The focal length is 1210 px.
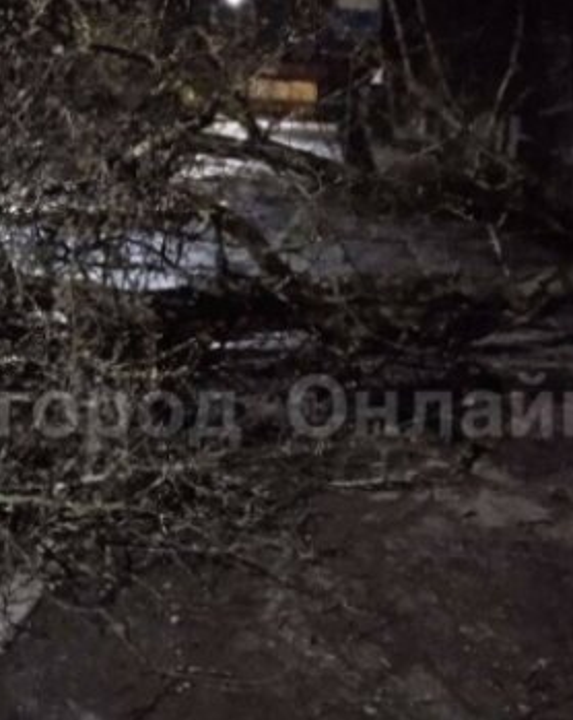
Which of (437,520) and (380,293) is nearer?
(437,520)

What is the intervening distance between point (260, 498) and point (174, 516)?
543mm

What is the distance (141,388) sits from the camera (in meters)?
5.75

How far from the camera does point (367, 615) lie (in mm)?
4619

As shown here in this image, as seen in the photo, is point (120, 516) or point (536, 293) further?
point (536, 293)

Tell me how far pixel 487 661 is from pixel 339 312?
340 cm

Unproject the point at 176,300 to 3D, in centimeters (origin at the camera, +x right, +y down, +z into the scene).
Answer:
(-64, -35, 702)

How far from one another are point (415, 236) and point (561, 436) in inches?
295

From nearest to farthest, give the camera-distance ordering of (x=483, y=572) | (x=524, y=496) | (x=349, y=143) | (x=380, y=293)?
(x=483, y=572) → (x=524, y=496) → (x=380, y=293) → (x=349, y=143)

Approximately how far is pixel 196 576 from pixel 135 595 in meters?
0.29

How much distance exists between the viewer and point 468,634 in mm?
4514

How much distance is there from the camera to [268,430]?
6655mm

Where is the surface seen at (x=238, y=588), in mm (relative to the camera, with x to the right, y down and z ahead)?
(-191, 884, 4784)

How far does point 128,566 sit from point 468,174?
4298 mm

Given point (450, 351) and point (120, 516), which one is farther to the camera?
point (450, 351)

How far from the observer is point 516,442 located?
22.3 feet

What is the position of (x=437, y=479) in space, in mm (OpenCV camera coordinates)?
(750, 588, 6127)

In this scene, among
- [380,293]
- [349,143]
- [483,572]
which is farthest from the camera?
[349,143]

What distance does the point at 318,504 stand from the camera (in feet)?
18.7

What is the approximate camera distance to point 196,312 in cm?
716

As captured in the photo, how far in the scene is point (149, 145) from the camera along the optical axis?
6129mm

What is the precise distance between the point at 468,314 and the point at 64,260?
3739 millimetres

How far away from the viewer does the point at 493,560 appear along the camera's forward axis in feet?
17.0
